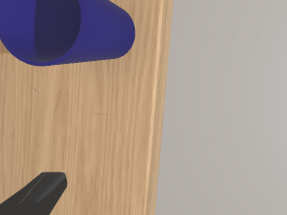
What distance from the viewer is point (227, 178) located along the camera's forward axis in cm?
124.5

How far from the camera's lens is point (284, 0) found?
1156mm

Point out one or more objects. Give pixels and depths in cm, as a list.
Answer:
- cup (55,19): 41.3 cm

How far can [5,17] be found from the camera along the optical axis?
1.205 ft

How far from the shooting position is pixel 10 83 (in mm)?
494
